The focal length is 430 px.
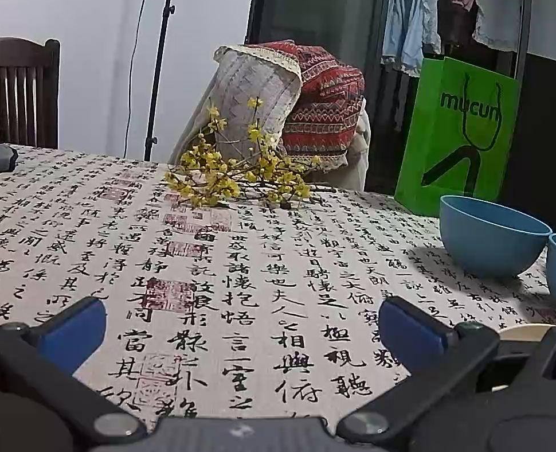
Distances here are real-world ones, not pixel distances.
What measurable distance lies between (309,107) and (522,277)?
0.865 metres

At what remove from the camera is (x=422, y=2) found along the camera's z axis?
2.496m

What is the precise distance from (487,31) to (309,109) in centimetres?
242.5

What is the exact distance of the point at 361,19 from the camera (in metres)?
2.090

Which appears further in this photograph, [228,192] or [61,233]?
[228,192]

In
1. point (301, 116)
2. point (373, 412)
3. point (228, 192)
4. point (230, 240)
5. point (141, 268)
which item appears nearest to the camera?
point (373, 412)

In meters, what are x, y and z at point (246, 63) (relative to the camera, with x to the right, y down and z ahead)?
(-0.090, -0.480, 1.212)

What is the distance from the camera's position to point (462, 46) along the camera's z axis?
2.854 metres

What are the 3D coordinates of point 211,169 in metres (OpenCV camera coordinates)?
(-0.088, -0.075, 0.563)

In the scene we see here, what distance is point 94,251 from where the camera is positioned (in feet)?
1.213

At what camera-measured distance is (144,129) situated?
6.027 feet

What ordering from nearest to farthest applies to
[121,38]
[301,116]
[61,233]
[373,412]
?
[373,412]
[61,233]
[301,116]
[121,38]

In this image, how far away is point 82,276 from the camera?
0.321m

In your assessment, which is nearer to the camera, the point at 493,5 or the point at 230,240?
the point at 230,240

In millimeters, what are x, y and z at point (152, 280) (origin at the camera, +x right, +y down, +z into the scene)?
(-103, 46, 342)

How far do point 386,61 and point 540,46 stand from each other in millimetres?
1076

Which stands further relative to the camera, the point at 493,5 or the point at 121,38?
the point at 493,5

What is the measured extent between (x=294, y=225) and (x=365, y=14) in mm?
1954

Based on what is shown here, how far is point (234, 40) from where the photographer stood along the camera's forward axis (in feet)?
6.169

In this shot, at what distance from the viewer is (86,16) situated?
1.366 metres

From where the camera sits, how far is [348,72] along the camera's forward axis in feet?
4.217

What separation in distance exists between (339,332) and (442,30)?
3.013 meters

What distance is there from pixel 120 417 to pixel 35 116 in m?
1.241
